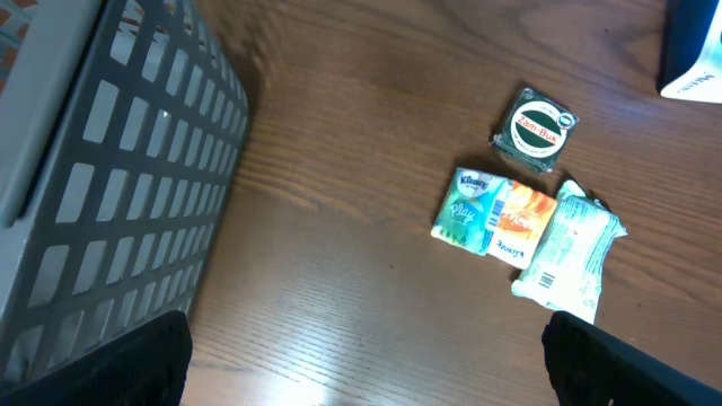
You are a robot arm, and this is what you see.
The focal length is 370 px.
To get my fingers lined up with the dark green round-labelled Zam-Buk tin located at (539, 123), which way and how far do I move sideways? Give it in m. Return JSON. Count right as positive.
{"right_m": 0.173}

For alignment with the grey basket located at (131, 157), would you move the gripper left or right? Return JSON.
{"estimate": "left"}

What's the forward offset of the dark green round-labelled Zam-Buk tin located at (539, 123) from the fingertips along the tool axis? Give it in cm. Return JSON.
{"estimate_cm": 28.7}

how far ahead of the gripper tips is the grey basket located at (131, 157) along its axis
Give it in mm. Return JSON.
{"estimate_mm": 108}

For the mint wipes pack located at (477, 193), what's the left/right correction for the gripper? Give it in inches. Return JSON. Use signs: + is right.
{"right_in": 4.2}

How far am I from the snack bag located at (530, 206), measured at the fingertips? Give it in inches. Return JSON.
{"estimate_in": 12.0}

